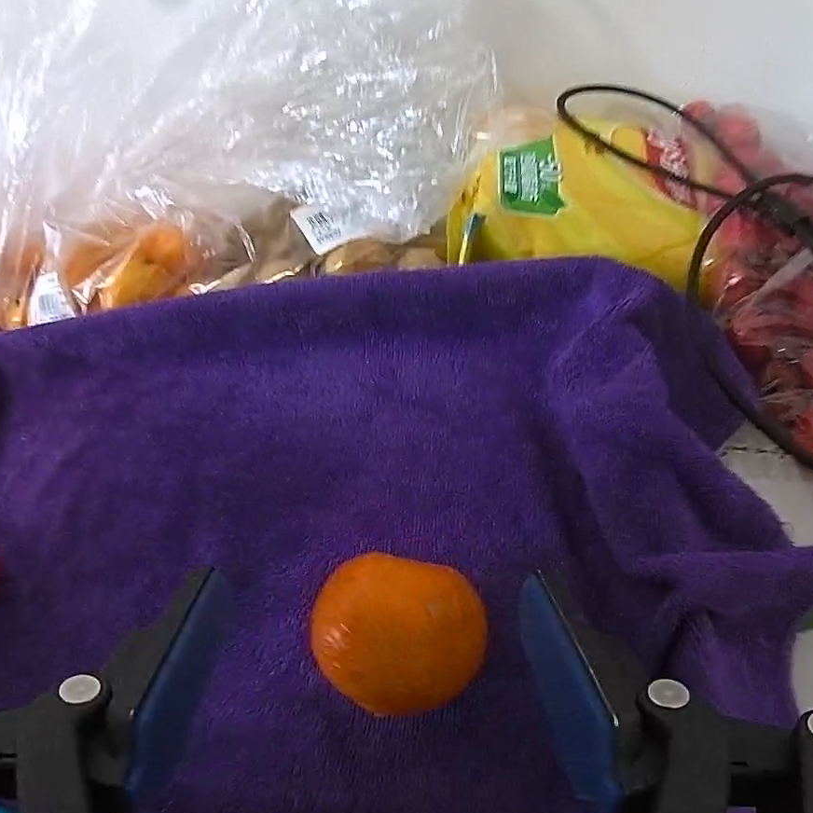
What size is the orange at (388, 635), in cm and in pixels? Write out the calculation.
Physical span ≈ 4.3 cm
Edges: (311, 619), (484, 656)
Span in pixels = √((484 - 311)² + (656 - 619)²) = 177 px
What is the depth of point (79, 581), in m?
0.196
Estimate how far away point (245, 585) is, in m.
0.184
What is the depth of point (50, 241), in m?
0.254
